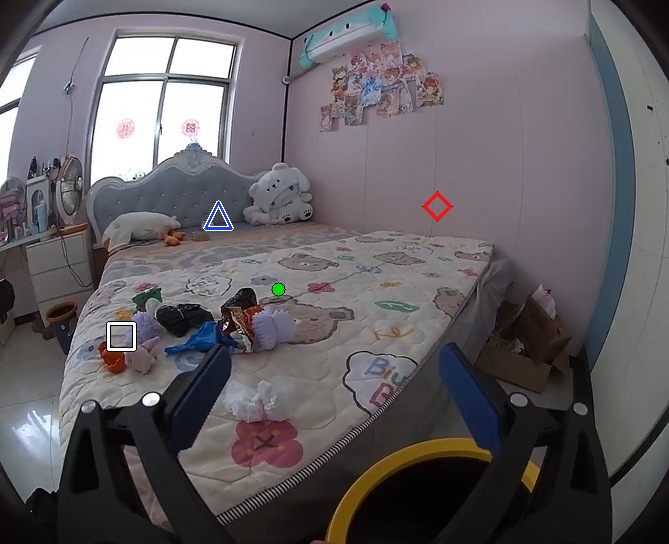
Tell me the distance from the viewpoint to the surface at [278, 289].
695 mm.

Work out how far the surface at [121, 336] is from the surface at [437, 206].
1757 mm.

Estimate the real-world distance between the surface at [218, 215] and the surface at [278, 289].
1839 mm.

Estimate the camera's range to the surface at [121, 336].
358 mm.

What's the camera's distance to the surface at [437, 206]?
1607 mm.

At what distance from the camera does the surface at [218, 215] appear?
2170 mm.

